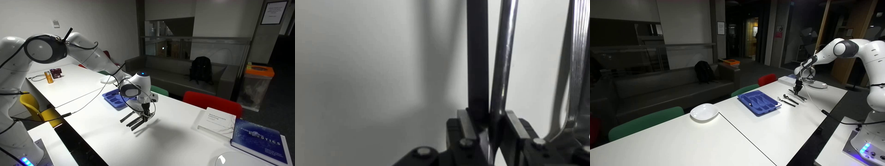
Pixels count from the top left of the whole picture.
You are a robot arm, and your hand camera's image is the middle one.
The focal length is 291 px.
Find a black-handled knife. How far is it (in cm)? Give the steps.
Location: (477, 30)
Edge pixels: (467, 38), (488, 38)
Size in the image = 488 − 467 = 21 px
Actual size ≈ 1.1 cm
Depth = focal length × actual size / size in the image = 291 × 1.1 / 21 = 15.2 cm
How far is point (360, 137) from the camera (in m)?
0.217
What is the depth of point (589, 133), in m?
0.216
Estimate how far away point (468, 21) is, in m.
0.155
